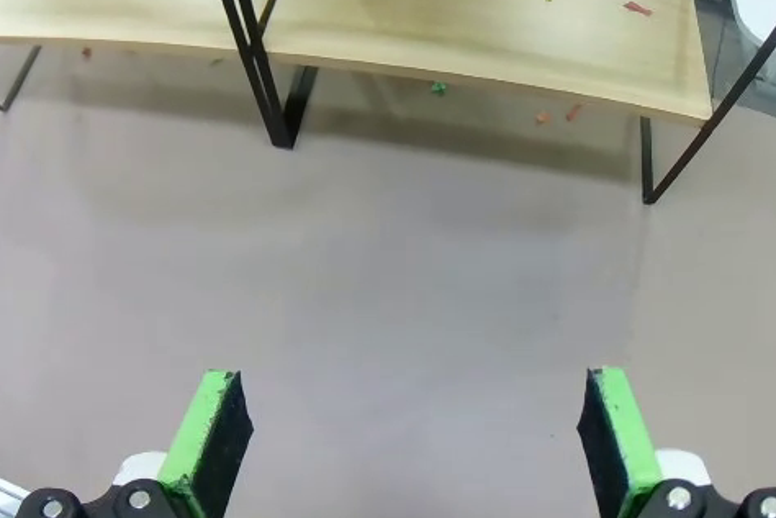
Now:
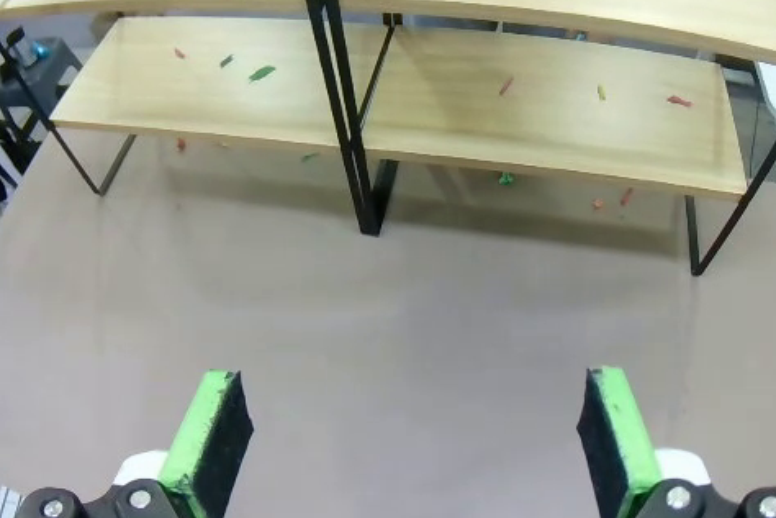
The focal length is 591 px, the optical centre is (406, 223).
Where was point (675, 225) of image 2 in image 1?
[628, 146]
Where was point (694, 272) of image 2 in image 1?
[647, 201]
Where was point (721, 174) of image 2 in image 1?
[683, 95]
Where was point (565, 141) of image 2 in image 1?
[501, 47]
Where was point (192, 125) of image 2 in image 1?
[87, 31]
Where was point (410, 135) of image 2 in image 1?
[319, 36]
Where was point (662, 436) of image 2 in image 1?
hidden
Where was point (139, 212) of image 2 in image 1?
[42, 127]
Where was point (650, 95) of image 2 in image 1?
[605, 0]
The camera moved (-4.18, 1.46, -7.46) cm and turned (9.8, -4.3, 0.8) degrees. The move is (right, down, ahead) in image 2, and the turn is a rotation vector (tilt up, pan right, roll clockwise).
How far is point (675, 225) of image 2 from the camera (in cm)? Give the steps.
In image 1: (628, 146)
Lens distortion: too large to triangulate
Estimated depth: about 69.1 cm
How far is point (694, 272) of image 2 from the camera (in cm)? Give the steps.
In image 1: (647, 201)
Lens distortion: too large to triangulate
Estimated depth: about 65.0 cm
